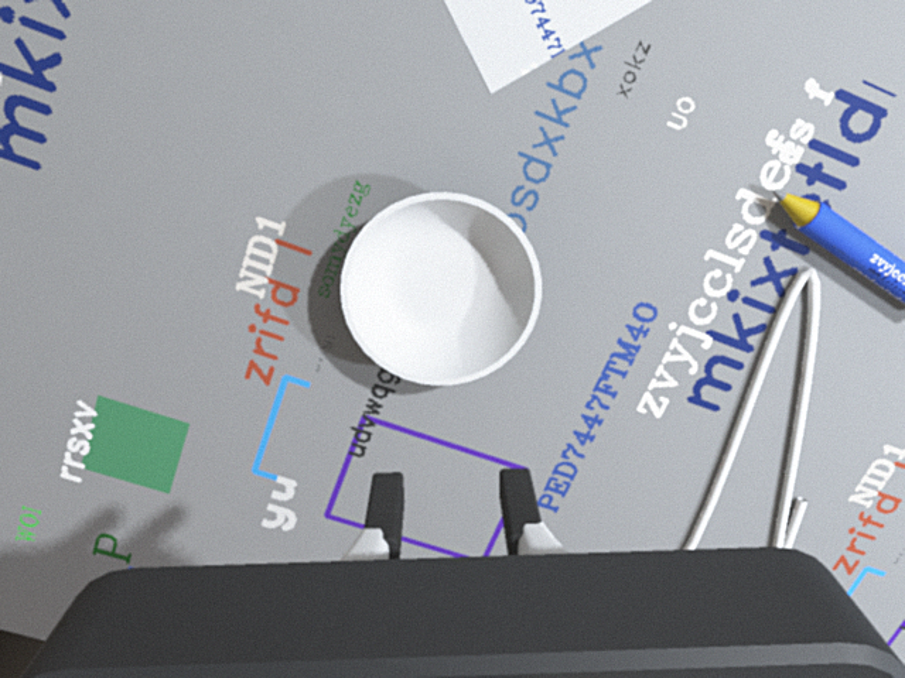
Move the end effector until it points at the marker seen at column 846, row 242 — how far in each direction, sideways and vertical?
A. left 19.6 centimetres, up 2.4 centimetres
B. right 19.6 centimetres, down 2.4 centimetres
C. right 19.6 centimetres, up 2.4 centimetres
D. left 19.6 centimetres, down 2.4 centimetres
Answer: C
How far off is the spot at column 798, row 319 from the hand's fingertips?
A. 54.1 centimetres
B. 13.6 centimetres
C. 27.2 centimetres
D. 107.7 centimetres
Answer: C
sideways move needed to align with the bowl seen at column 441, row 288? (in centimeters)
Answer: Left 0.2 centimetres.
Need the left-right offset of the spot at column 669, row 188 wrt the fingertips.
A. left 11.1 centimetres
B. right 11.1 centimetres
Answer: B
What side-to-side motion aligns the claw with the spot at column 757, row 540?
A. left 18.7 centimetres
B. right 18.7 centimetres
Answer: B
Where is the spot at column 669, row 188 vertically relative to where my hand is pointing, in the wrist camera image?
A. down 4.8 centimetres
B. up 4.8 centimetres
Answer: B
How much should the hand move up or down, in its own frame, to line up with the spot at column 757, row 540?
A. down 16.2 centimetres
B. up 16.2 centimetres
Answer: A
